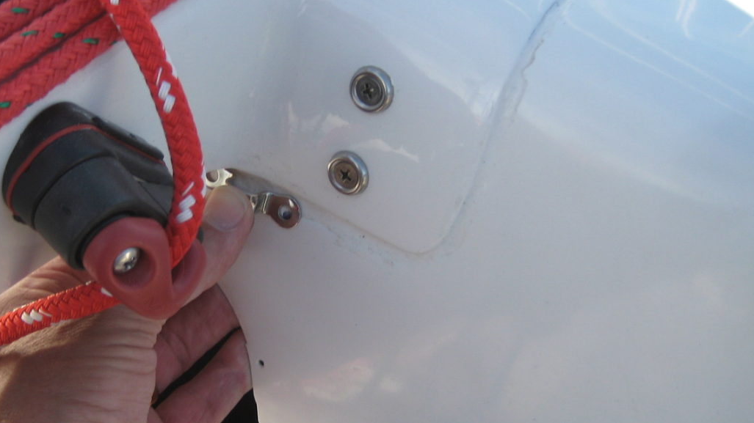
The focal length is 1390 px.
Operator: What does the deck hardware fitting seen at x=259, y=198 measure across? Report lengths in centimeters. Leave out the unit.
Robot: 1.1
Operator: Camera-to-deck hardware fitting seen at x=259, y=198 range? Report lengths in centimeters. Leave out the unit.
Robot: 49.0
